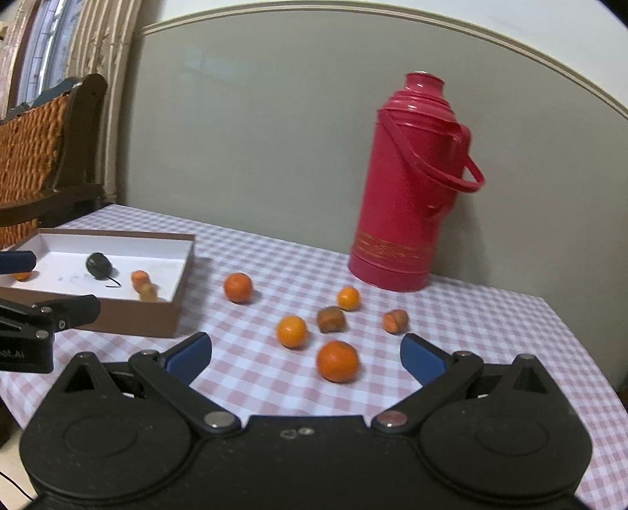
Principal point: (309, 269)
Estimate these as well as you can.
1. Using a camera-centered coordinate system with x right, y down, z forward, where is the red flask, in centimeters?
(18.8, -18.6, 38.0)
